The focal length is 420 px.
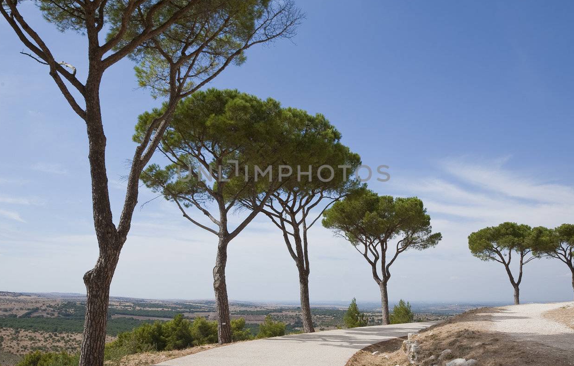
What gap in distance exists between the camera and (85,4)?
6879mm

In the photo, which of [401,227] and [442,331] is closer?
[442,331]

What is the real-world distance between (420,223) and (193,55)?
14.8m

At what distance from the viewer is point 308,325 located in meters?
13.6

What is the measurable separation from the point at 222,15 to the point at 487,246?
22.7 m

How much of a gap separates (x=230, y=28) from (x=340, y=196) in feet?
26.6

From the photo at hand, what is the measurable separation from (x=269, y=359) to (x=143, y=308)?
77.7m

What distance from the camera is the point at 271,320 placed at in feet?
70.1

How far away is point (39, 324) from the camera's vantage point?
51061 millimetres

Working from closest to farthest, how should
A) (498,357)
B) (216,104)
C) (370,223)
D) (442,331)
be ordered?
1. (498,357)
2. (442,331)
3. (216,104)
4. (370,223)

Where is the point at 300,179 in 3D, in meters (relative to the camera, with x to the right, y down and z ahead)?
(0.41, -0.12, 13.09)

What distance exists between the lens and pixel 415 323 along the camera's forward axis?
16106 millimetres

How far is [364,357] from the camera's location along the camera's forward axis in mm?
8128

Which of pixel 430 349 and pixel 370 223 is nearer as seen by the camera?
pixel 430 349

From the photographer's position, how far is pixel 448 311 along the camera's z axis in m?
71.8

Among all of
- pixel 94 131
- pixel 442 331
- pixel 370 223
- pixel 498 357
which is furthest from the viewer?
pixel 370 223

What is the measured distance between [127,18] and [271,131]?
5259mm

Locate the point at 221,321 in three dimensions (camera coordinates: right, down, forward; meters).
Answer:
(-1.60, 3.38, 10.36)

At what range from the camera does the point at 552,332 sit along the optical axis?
295 inches

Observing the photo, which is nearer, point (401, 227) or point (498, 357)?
point (498, 357)

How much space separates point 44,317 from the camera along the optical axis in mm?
59003

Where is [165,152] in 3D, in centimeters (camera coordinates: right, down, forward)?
(-356, -91, 1225)

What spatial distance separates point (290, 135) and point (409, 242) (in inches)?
439
